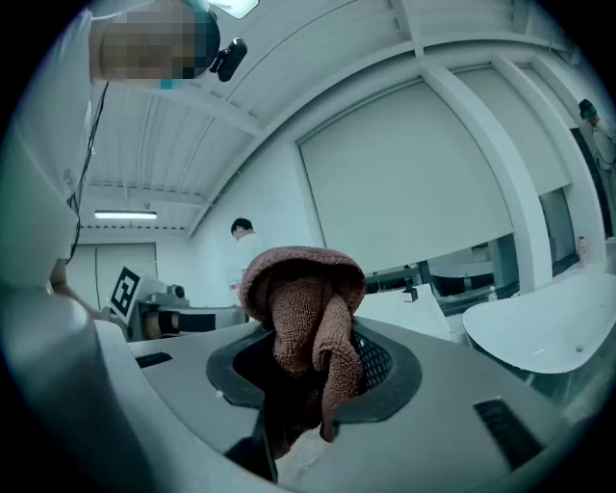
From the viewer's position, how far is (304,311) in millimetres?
75

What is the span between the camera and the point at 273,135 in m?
1.548

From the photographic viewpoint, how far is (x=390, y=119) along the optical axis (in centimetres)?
97.0

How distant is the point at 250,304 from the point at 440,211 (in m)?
1.230

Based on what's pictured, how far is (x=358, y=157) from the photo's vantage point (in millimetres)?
1165

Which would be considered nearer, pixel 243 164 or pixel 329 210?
pixel 329 210

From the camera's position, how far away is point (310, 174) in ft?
4.816

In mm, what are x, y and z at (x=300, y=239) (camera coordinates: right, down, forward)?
(-96, -53, 1342)

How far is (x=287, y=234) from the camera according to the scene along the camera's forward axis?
1435mm

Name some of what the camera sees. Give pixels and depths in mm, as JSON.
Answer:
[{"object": "brown cloth", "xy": [302, 313], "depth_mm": 75}]

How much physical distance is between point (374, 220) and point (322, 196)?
0.557m

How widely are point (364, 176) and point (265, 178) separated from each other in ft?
3.751

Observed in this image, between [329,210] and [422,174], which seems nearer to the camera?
[422,174]

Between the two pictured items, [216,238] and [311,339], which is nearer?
[311,339]

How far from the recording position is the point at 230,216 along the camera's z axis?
6.977 feet

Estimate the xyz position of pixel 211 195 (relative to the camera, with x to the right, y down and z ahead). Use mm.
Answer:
(-1819, -894, 2281)

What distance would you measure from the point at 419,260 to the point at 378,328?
3.659ft

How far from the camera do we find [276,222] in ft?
4.980
